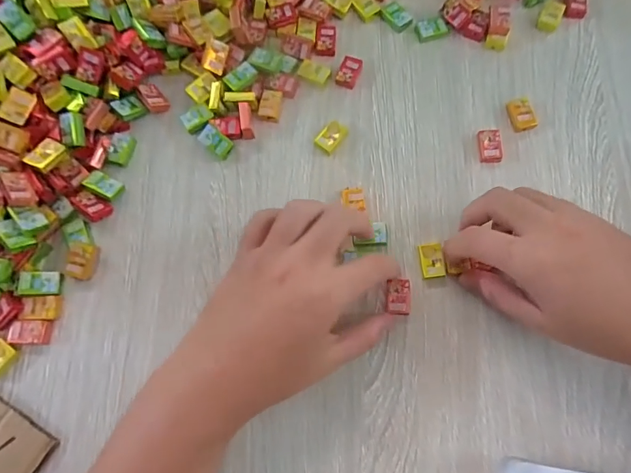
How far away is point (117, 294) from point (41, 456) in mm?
115

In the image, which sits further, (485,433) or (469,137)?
(469,137)

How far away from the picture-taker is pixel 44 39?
1.079ft

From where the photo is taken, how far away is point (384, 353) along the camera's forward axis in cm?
29.1

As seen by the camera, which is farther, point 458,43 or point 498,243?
point 458,43

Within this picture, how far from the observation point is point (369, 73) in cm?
35.5

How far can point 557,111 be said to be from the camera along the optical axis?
0.33 meters

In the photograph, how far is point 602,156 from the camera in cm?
31.4

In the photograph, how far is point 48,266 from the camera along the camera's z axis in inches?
13.26

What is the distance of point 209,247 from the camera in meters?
0.33

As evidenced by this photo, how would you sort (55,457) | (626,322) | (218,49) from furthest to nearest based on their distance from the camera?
(218,49), (55,457), (626,322)

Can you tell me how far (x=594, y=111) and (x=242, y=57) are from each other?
29.8 centimetres

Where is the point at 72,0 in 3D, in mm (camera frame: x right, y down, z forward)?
(-192, -188, 342)

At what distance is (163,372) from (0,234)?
0.17m

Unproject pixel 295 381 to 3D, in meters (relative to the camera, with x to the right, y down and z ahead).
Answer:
(-0.011, 0.083, 0.236)

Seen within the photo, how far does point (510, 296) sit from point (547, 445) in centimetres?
10.5

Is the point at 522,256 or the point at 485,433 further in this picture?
the point at 485,433

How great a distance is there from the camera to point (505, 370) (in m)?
0.28

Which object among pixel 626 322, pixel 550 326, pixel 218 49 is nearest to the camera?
pixel 626 322

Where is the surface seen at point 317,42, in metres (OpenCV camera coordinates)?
(0.003, -0.169, 0.358)

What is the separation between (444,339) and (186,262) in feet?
0.67

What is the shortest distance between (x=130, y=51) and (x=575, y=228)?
1.162 feet

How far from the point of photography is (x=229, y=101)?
0.34 metres
